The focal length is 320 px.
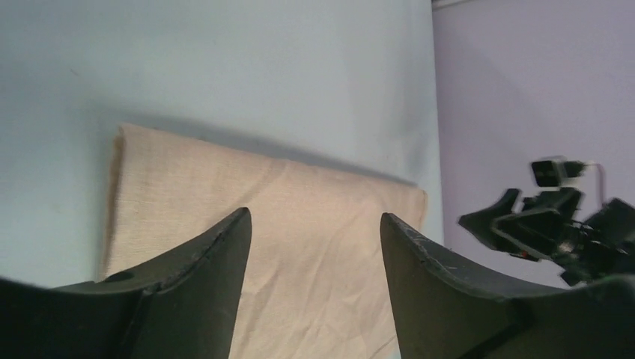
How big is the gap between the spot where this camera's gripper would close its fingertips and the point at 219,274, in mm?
58

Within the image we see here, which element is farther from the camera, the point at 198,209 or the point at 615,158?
the point at 615,158

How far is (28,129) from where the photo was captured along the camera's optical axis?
129mm

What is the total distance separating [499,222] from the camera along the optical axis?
403 millimetres

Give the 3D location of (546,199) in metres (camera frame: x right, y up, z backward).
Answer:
(0.314, -0.026, -0.441)

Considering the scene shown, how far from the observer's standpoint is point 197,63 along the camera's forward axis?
192 millimetres

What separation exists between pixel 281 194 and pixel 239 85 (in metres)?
0.088

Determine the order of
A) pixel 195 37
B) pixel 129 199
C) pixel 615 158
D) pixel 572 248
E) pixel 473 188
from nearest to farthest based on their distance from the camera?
pixel 129 199 < pixel 195 37 < pixel 572 248 < pixel 615 158 < pixel 473 188

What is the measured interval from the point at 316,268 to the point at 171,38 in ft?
0.715

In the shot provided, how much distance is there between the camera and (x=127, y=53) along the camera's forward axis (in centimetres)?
15.9

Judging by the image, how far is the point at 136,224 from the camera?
16.4 cm

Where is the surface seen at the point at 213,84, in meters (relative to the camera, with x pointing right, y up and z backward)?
(-0.067, 0.061, -0.202)

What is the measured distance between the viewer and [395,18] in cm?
46.2

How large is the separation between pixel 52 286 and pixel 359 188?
0.899 ft

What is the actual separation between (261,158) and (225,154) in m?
0.034

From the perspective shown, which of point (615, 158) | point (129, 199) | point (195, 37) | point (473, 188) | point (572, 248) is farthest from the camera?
point (473, 188)

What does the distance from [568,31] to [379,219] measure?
50.2 centimetres

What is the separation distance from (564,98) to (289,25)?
0.580 metres

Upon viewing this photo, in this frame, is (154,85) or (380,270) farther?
(380,270)

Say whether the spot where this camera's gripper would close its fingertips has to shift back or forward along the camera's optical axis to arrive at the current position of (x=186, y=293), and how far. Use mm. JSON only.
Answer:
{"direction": "back", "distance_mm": 71}

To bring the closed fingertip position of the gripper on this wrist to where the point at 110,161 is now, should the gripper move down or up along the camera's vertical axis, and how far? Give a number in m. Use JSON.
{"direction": "up", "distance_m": 0.027}

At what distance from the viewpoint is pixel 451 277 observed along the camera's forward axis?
0.246ft

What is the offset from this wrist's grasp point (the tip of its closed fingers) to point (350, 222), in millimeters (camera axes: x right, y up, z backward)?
(36, -28, -201)

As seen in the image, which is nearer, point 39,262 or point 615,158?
point 39,262

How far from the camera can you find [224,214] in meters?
0.212

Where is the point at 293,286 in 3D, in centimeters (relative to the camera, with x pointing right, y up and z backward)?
(-2.1, -9.0, -27.3)

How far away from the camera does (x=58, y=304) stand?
4.3 cm
